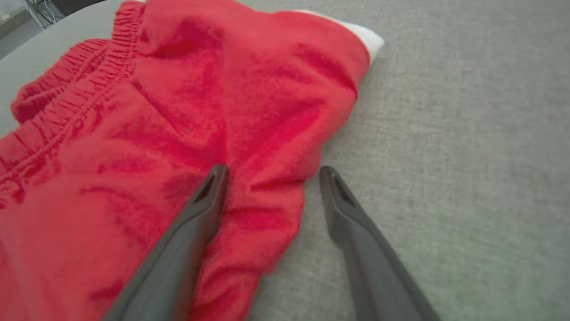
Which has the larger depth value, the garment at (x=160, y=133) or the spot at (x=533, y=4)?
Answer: Probably the spot at (x=533, y=4).
